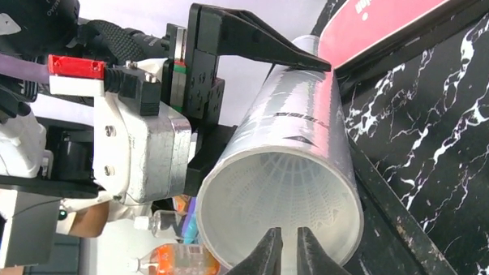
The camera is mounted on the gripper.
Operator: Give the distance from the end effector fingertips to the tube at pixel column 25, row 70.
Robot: approx. 0.121 m
